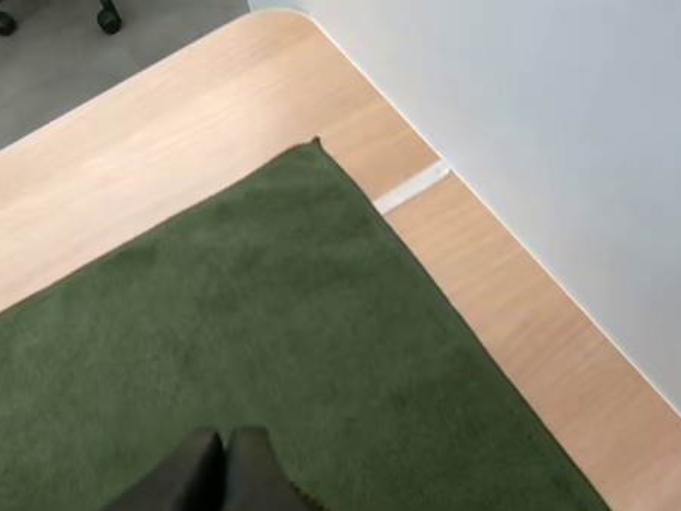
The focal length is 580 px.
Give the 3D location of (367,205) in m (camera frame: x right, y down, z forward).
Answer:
(0.016, -0.031, 0.366)

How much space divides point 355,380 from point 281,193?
0.13m

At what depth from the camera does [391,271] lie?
0.34 meters

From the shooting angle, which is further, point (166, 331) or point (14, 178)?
point (14, 178)

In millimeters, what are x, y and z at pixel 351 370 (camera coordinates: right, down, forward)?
(5, 63, 316)

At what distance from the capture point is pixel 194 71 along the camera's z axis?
450 mm

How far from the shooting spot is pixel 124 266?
369mm

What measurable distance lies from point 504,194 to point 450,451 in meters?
0.14

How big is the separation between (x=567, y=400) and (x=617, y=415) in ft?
0.08

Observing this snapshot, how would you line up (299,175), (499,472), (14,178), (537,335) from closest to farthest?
(499,472) → (537,335) → (299,175) → (14,178)

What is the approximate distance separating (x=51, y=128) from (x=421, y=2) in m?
0.30

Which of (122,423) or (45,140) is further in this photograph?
(45,140)

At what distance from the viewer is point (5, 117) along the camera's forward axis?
4.983 feet

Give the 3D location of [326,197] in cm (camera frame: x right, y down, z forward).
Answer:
(-0.9, -3.6, 37.2)

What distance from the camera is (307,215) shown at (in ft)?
1.21

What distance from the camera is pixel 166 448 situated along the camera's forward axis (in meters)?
0.31

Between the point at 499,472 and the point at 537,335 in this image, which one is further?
the point at 537,335

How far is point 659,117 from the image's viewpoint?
20.2cm

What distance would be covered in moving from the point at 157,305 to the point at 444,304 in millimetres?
172

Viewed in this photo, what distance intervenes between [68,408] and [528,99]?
0.29 metres

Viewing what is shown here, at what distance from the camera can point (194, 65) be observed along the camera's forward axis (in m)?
0.45

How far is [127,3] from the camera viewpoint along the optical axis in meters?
1.65

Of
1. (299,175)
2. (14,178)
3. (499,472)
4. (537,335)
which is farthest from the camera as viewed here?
(14,178)
